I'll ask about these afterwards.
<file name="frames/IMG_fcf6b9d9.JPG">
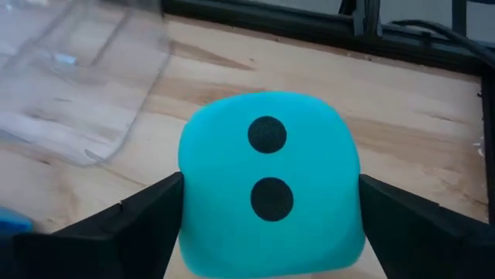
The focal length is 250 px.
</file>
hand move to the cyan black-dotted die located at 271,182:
1 millimetre to the left, 4 millimetres up, 6 millimetres back.
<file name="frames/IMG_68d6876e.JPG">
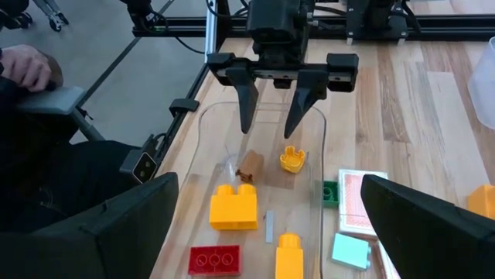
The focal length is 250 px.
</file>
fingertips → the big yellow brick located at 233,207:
240 millimetres.
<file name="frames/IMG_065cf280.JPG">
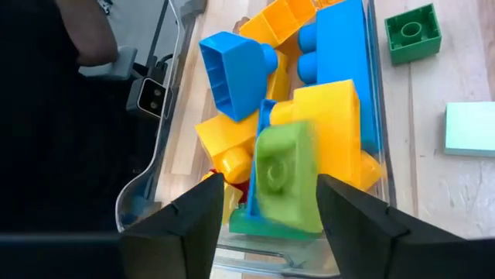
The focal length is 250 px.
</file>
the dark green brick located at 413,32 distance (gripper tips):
180 millimetres.
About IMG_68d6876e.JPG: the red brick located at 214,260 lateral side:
Left.
